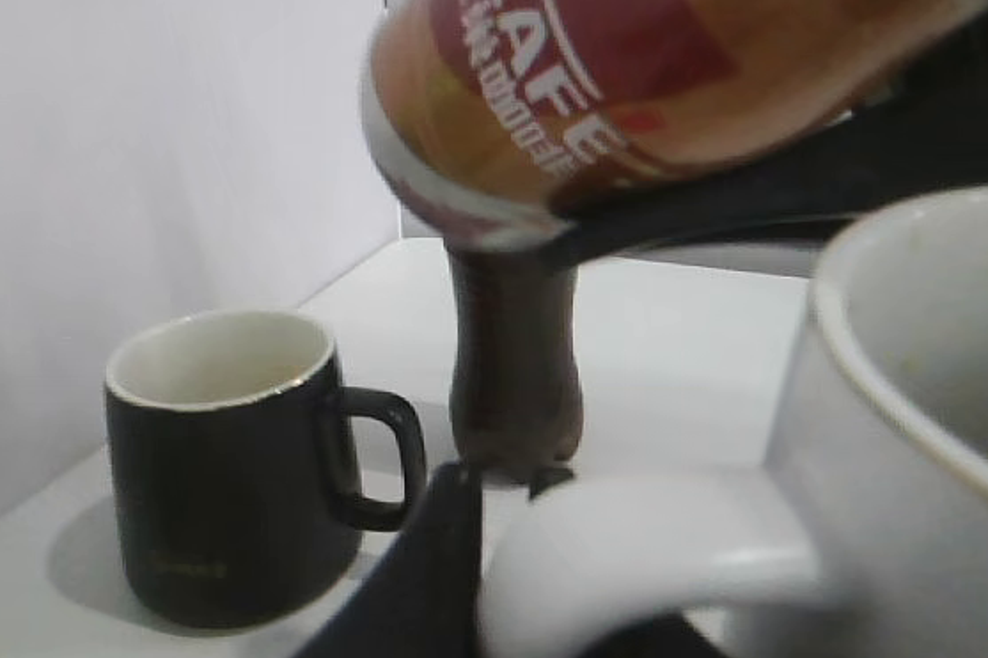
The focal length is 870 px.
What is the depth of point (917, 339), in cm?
11.2
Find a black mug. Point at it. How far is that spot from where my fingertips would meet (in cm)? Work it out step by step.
Where the fingertips would meet: at (502, 550), depth ≈ 12.0 cm
Black mug: at (236, 465), depth ≈ 29.1 cm
Forward = object depth - fingertip depth = 29.1 - 12.0 = 17.1 cm
Right of the fingertips ≈ -8.5 cm
Down from the fingertips ≈ 2.2 cm
Total distance = √(forward² + right² + down²) = √(17.1² + (-8.5)² + 2.2²) = 19.2 cm
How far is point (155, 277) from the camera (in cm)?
44.2
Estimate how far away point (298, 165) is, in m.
0.553
